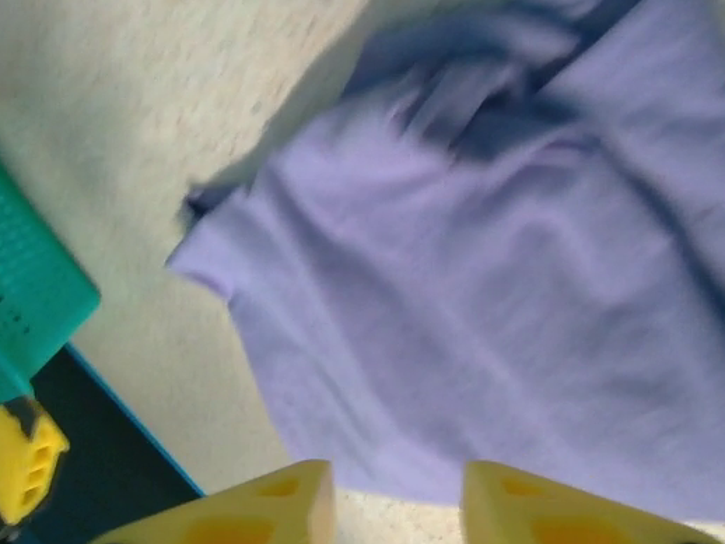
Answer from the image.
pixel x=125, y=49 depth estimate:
297 millimetres
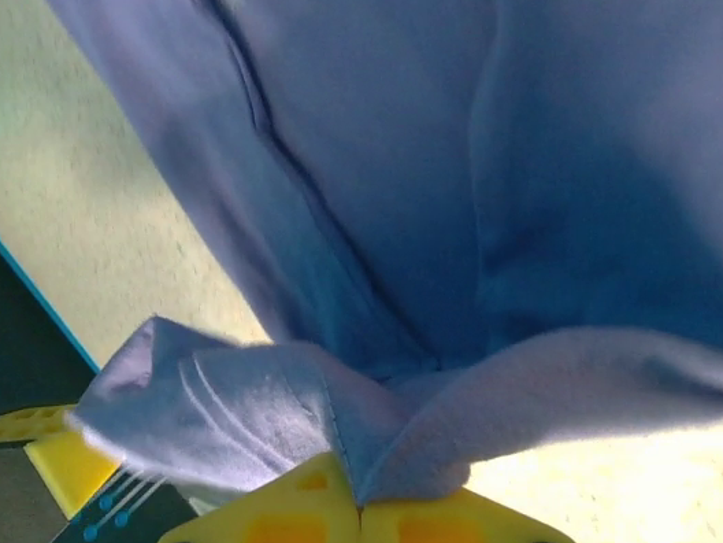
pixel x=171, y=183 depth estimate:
327 millimetres
